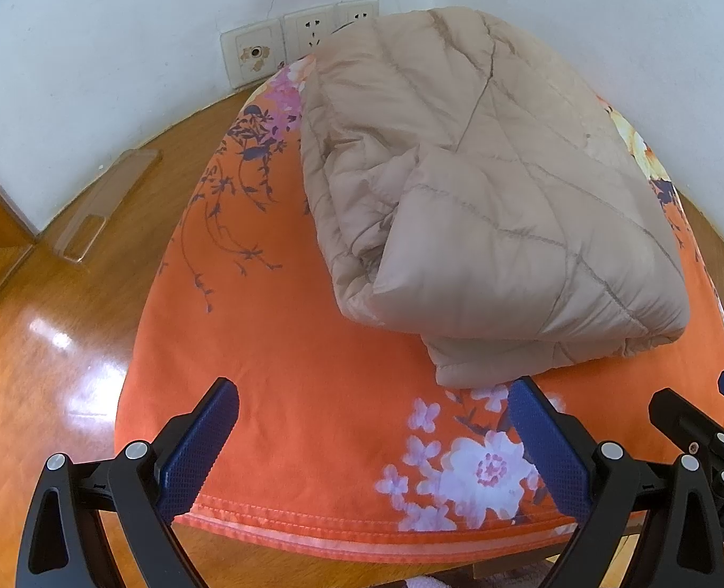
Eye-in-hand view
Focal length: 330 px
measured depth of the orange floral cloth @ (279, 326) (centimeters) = 20.0
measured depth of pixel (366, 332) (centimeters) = 20.2
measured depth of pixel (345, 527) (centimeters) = 14.6
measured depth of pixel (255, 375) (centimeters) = 18.4
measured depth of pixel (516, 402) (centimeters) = 9.8
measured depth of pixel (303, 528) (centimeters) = 14.5
